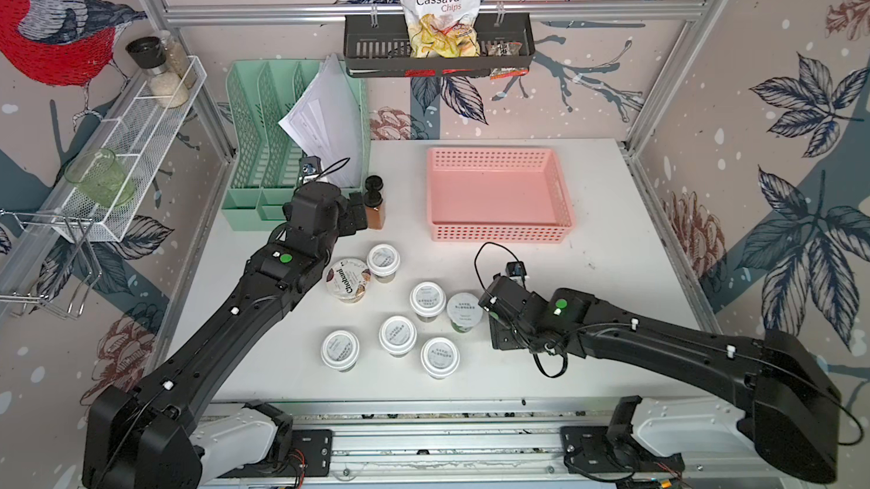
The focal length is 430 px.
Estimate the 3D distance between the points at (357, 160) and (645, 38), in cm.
78.1
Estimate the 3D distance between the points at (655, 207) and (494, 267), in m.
0.629
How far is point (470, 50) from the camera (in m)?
0.891
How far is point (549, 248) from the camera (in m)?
1.017
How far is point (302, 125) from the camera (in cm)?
92.8
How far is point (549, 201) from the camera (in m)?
1.104
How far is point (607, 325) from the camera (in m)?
0.528
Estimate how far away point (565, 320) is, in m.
0.573
